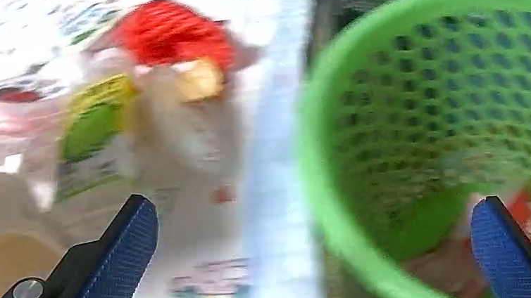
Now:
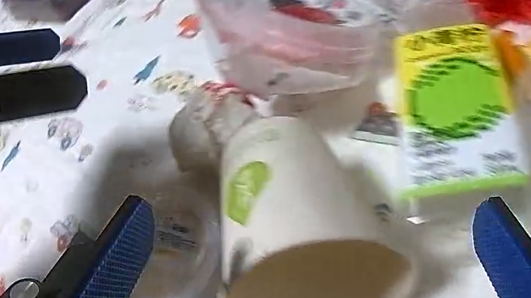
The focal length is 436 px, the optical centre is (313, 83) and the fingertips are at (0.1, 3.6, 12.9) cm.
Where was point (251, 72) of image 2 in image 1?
out of view
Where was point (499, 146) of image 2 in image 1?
[105, 159]
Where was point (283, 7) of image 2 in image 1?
[5, 96]
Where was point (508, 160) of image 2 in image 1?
[106, 167]
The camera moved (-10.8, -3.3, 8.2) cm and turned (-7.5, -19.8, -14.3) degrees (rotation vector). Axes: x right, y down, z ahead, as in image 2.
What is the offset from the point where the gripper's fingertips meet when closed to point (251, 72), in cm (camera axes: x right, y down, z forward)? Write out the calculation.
Same point in image 1: out of view, so can't triangulate
Depth by eye ≈ 23.3 cm
Right of the camera = (x − centre x) × depth ÷ focal length = (251 − 313) × 23.3 ÷ 436 = -3.3 cm
Down from the camera = (y − centre y) × depth ÷ focal length = (72 − 83) × 23.3 ÷ 436 = -0.6 cm
Offset = (right, down, depth) − fingertips = (-3.3, -0.6, 23.3) − (0.1, 3.6, 12.9) = (-3.4, -4.2, 10.4) cm
Between the fingers? no
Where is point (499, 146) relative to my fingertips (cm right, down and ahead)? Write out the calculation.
Same point in image 1: (105, 159)
Lens distortion: too large to triangulate
Depth by eye ≈ 15.7 cm
Right of the camera ≈ 7.2 cm
Down from the camera ≈ 2.5 cm
Offset = (right, down, depth) − fingertips = (7.2, 2.5, 15.7) − (0.1, 3.6, 12.9) = (7.1, -1.1, 2.8) cm
Between the fingers? no
